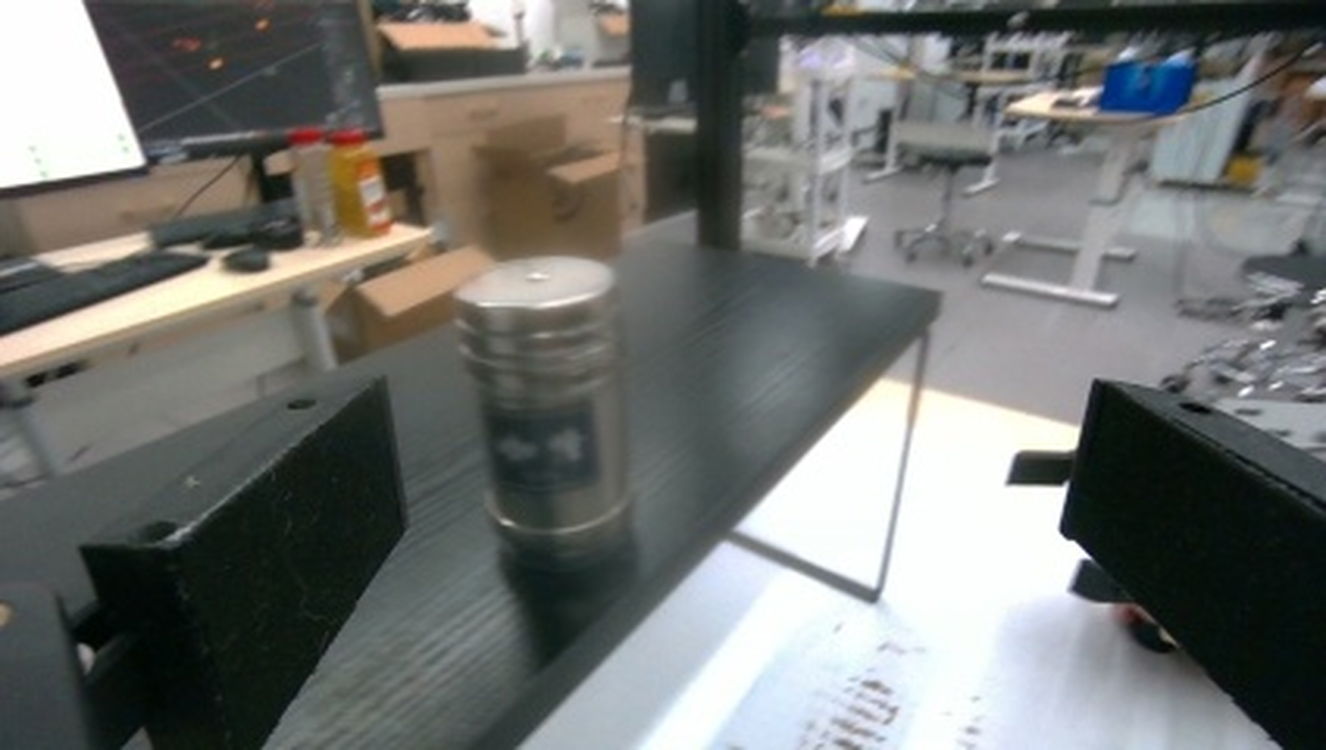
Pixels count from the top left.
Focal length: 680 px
1. Can u tell how long the can is
Roughly is fine.
3 inches
2. What's the camera's distance to the can? Roughly is fine.
7 inches
